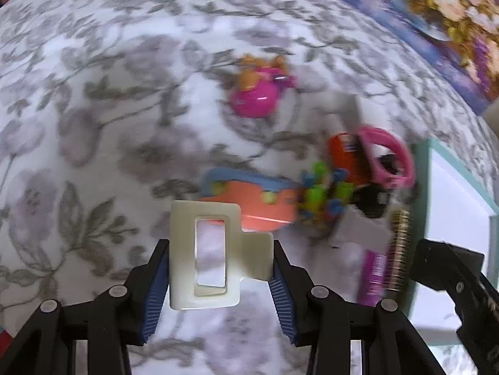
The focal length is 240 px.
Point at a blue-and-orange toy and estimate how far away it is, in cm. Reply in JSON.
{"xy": [267, 199], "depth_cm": 17.0}
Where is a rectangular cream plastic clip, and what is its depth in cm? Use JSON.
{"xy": [247, 249], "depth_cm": 10.9}
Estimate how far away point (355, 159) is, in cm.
18.8
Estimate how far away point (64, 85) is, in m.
0.21
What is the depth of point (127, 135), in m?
0.20
